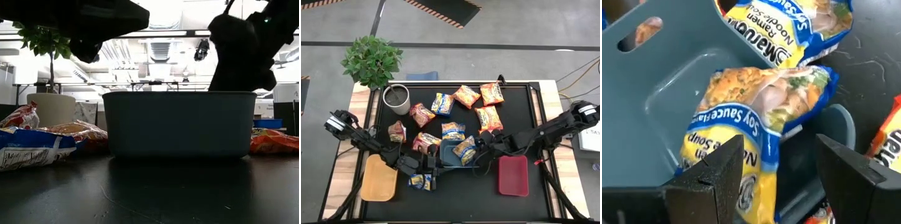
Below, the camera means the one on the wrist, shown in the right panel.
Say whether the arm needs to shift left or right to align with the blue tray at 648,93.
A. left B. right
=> A
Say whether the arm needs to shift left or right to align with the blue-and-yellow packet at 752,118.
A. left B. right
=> A
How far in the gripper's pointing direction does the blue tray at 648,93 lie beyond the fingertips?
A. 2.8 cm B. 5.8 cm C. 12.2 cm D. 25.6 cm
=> C
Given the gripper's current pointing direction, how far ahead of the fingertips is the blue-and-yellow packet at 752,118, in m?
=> 0.027 m
